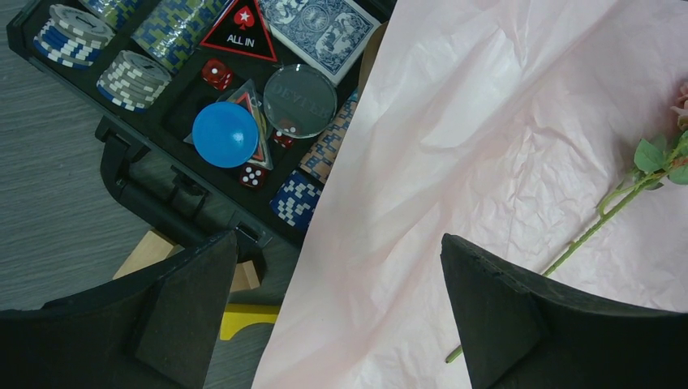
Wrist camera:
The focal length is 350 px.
Where should a robot be, left or right of the black case at x=153, y=130, to push it away from the side edge of the picture it's nearest?
left
If the yellow block at x=244, y=315 switched sides relative to the gripper, would it end up on the camera's left?
no
